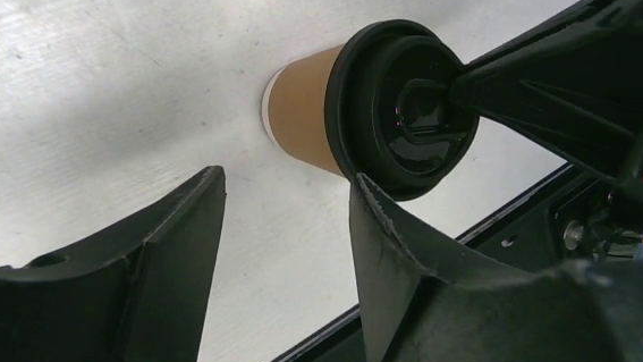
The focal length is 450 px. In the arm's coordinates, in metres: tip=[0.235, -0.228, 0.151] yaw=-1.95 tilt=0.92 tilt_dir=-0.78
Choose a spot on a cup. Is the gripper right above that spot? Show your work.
Cup: at (362, 106)
Spot straight below the gripper: (193, 143)
Gap right in the image ≈ 0.051 m
Gap up in the image ≈ 0.024 m
Image right, in the arm's axes = (cos(yaw), sin(yaw)) = (cos(-1.95), sin(-1.95)) = (-0.370, -0.929)
Image up, in the arm's axes = (-sin(yaw), cos(yaw)) = (0.929, -0.370)
Move = gap right × image right + gap up × image up = 0.051 × (-0.370, -0.929) + 0.024 × (0.929, -0.370) = (0.003, -0.056) m
Target = tip + move = (0.235, -0.228) + (0.003, -0.056) = (0.238, -0.284) m
Distance to move = √(0.003² + (-0.056)²) = 0.056 m
Lined up (within 0.02 m)? 0.056 ≥ 0.02, so no
